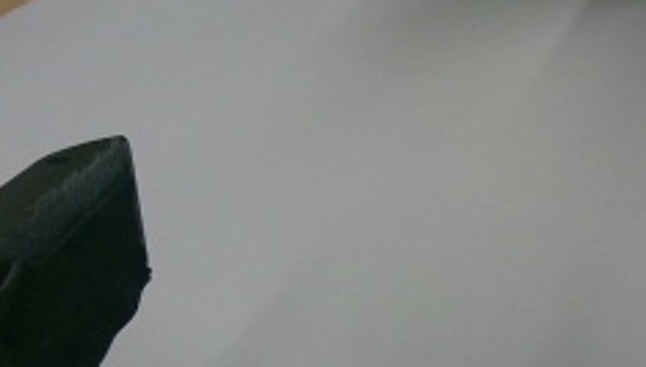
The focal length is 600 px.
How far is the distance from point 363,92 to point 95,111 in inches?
5.49

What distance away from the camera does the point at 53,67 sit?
14.33 inches

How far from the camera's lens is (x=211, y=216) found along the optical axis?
0.784 feet

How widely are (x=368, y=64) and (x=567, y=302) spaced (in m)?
0.163

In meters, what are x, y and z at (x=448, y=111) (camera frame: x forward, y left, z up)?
(0.257, -0.055, 0.031)

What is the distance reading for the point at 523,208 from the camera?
0.208 m

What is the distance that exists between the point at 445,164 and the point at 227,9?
0.204m

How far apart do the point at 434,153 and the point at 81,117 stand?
18.4cm

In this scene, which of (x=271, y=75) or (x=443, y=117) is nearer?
(x=443, y=117)

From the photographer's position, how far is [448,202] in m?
0.217

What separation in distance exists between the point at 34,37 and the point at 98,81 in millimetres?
97

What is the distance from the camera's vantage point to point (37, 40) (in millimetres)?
397

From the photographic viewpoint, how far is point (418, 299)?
18.9 cm

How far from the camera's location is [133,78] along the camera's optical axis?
0.334 m

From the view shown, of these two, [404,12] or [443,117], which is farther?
[404,12]

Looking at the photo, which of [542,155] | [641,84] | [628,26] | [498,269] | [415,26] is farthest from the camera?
[415,26]

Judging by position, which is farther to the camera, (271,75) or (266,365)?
(271,75)

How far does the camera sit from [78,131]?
305 mm

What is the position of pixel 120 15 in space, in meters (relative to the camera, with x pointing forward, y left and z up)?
(0.402, 0.131, 0.109)

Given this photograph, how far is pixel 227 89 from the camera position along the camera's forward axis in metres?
0.307

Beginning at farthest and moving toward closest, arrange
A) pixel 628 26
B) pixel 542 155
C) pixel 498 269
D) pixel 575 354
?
1. pixel 628 26
2. pixel 542 155
3. pixel 498 269
4. pixel 575 354

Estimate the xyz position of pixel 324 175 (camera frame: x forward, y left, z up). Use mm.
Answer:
(243, -1, 3)

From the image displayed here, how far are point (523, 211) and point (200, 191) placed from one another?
0.129 meters
